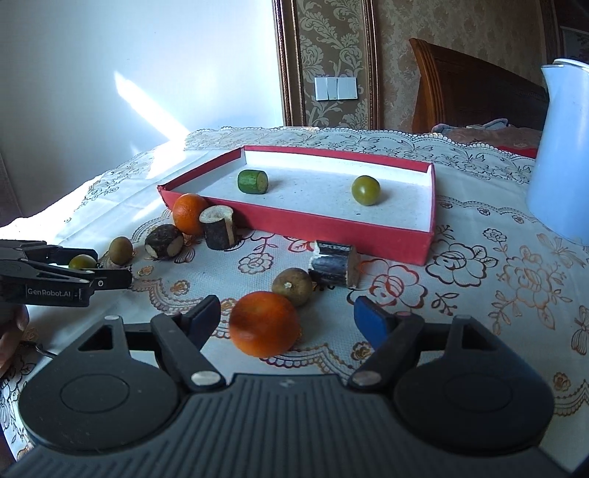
farther from camera (point (218, 271) vs point (270, 116)): Point (270, 116)
depth to point (273, 338): 14.5 centimetres
d(point (218, 271), point (270, 116)): 84.5 centimetres
point (109, 293) depth (from camera): 21.6 centimetres
line length point (273, 338) to point (109, 293): 17.5 centimetres
depth diff point (151, 36) - point (229, 261): 44.4 centimetres
straight-line distance point (229, 261) to point (151, 36): 94.4 centimetres
